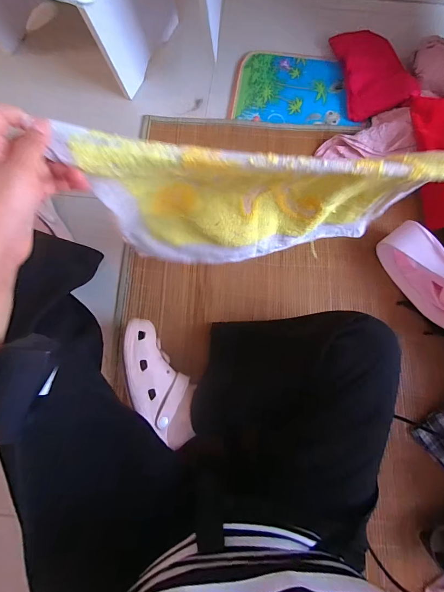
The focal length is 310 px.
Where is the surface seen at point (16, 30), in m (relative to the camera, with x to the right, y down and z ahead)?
(-0.502, -0.660, 0.720)

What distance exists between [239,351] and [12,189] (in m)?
0.477

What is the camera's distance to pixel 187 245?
0.502 m

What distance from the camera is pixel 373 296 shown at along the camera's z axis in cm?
59.6

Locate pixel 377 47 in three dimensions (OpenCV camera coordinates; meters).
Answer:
(0.380, -0.610, 0.632)

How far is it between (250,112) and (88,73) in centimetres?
56.7

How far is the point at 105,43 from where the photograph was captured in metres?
0.553

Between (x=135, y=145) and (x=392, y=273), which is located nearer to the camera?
(x=135, y=145)

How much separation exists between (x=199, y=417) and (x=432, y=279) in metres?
0.499

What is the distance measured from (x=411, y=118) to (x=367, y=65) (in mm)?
195

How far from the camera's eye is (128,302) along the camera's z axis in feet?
2.136

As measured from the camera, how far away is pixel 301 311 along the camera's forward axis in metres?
0.609

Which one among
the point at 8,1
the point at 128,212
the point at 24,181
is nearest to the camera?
the point at 24,181

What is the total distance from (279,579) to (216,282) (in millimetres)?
447

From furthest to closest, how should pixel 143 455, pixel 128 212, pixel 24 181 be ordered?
pixel 143 455 → pixel 128 212 → pixel 24 181

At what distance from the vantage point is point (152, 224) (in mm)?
448

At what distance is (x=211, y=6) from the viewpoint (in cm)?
58.1

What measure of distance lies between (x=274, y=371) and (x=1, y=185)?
1.723 ft

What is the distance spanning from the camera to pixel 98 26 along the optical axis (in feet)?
1.701

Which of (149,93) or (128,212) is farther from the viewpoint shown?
(149,93)

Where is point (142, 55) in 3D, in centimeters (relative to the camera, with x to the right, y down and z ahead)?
(-18.1, -55.7, 65.1)

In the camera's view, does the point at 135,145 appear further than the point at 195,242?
No

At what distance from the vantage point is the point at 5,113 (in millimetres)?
233
